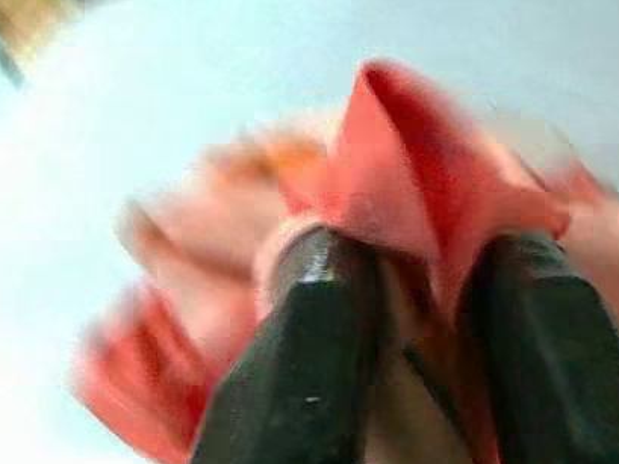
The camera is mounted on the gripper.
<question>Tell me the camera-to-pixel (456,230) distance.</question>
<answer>79 mm.</answer>
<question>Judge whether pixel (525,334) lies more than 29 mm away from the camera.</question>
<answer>Yes.</answer>
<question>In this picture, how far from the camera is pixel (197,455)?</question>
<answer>65 mm.</answer>
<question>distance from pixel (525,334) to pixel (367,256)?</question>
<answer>23 mm.</answer>
